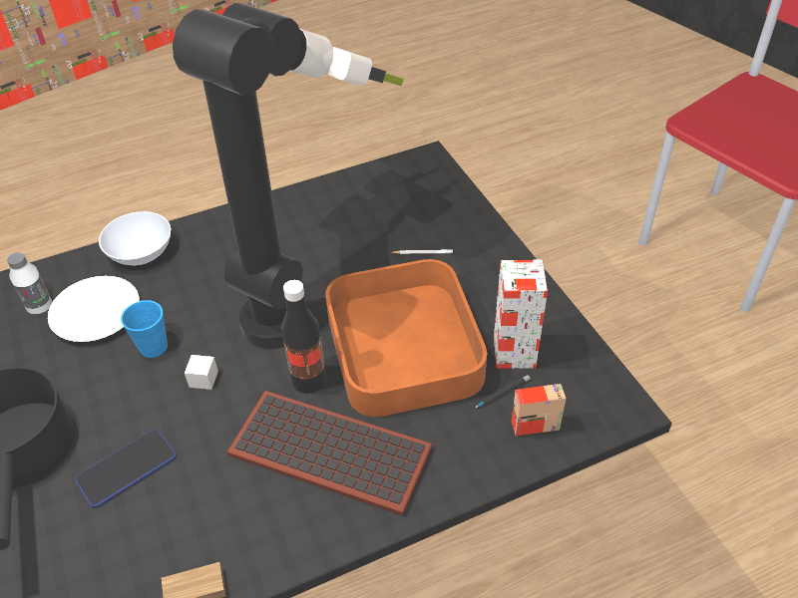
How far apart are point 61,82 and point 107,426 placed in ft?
8.012

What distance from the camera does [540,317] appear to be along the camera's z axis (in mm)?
1347

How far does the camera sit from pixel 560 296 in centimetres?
155.8

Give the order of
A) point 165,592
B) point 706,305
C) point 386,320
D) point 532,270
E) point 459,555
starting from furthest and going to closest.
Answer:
point 706,305, point 459,555, point 386,320, point 532,270, point 165,592

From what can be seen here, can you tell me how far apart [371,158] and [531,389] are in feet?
6.078

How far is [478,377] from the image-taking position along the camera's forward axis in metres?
1.380

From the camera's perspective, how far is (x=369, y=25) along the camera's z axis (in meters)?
3.664

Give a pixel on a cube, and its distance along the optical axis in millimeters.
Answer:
(200, 372), 1405 millimeters

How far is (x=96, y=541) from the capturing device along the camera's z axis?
1.241 metres

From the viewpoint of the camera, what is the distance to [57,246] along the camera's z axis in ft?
8.969

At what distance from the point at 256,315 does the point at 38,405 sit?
1.293 feet

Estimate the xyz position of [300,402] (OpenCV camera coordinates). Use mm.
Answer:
(-164, 172, 1390)

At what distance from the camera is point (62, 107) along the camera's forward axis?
328.7 centimetres

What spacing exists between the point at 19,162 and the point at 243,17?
2100mm

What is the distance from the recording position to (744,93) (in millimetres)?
2436

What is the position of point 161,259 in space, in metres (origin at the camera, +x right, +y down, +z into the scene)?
(-0.471, -0.078, 1.652)

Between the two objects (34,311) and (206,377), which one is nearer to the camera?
(206,377)

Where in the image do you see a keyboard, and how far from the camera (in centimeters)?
[332,451], 132.2 centimeters

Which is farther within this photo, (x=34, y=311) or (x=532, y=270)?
(x=34, y=311)
